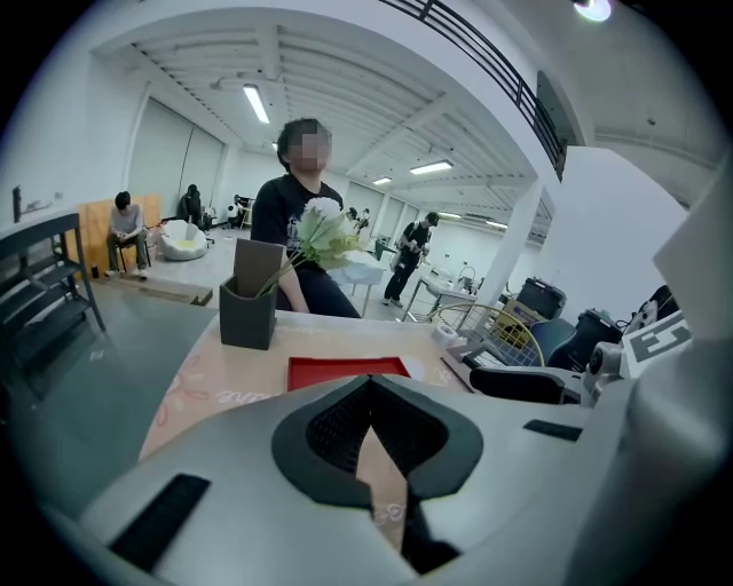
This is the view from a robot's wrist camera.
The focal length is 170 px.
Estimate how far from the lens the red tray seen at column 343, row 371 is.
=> 25.7 centimeters
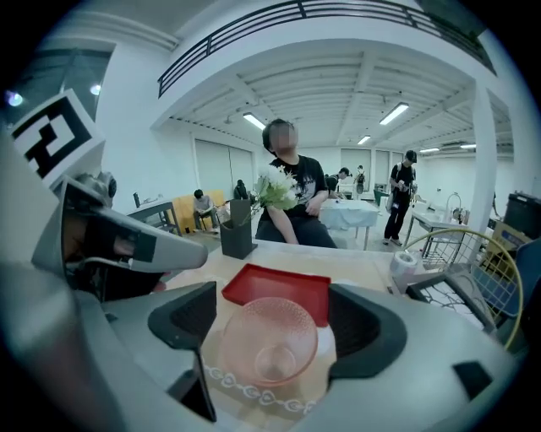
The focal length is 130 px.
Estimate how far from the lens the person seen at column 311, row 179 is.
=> 76.4 centimeters
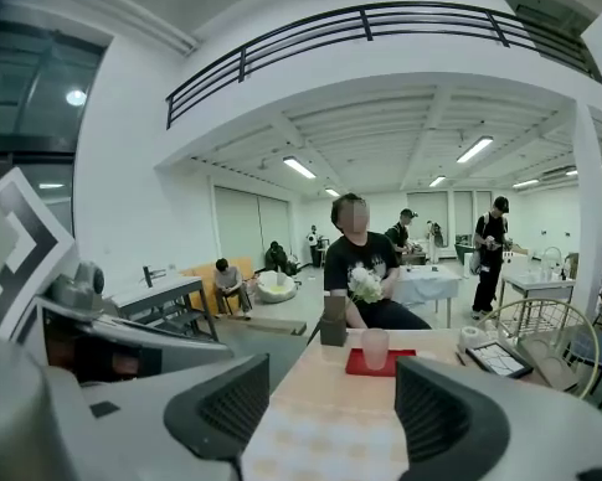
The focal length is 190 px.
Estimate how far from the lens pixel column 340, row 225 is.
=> 106.0 centimeters
